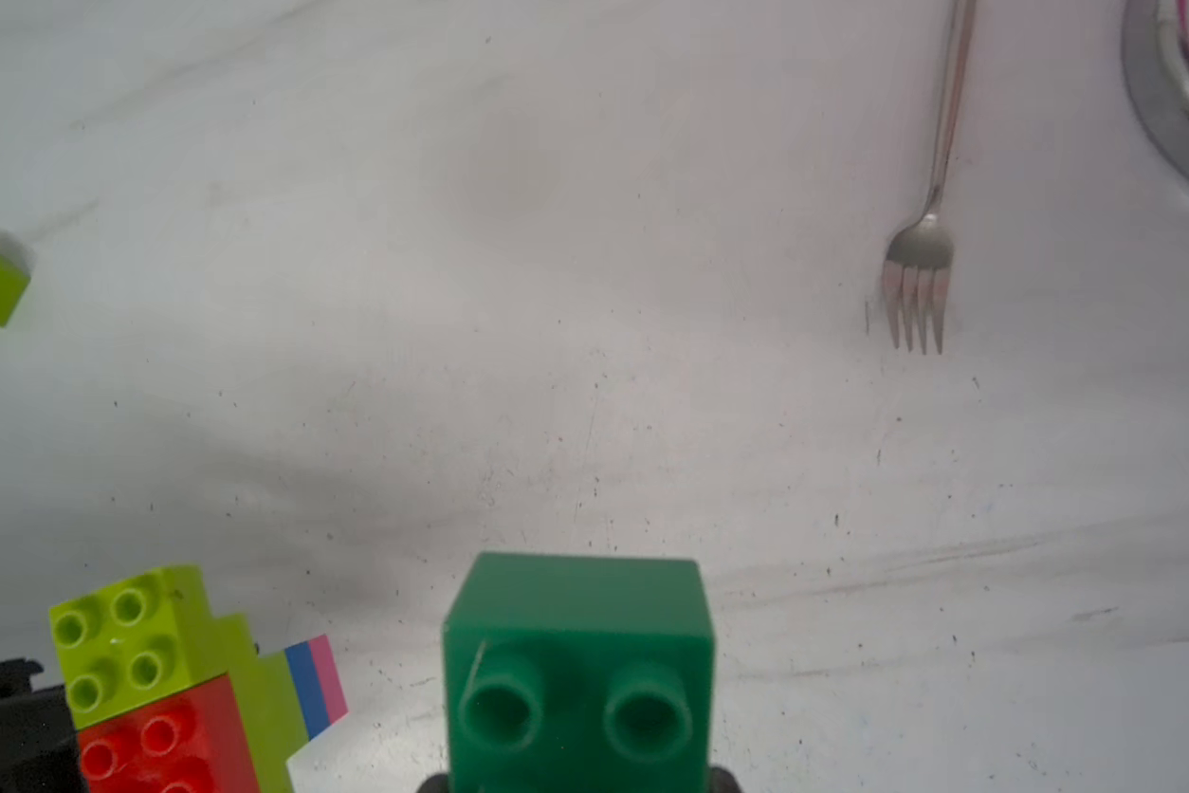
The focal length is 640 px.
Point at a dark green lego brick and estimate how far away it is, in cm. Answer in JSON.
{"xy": [576, 641], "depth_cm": 7.4}
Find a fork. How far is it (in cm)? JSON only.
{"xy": [918, 262], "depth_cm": 28.5}
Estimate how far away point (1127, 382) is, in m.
0.272
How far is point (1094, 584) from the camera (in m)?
0.269
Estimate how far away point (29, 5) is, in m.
0.376
